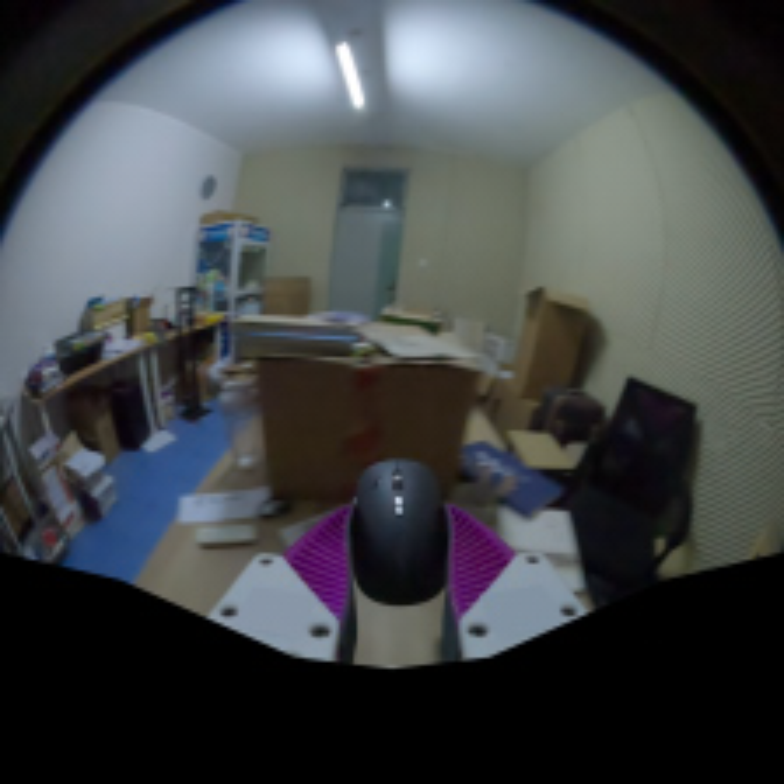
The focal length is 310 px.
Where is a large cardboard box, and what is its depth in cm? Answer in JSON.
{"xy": [323, 421], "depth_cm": 54.0}
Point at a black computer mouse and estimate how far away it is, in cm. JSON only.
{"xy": [397, 519], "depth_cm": 13.2}
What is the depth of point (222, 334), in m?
2.908
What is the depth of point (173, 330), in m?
2.164
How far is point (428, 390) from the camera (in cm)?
54.7
